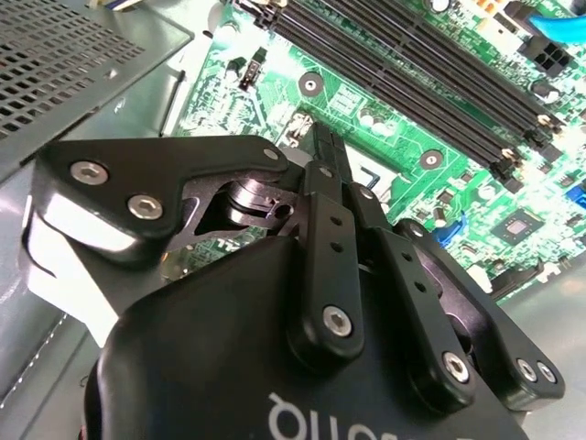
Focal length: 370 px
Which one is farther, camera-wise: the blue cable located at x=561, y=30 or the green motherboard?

the green motherboard

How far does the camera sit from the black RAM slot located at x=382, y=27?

~15.2 cm

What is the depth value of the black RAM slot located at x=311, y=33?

~15.6 cm

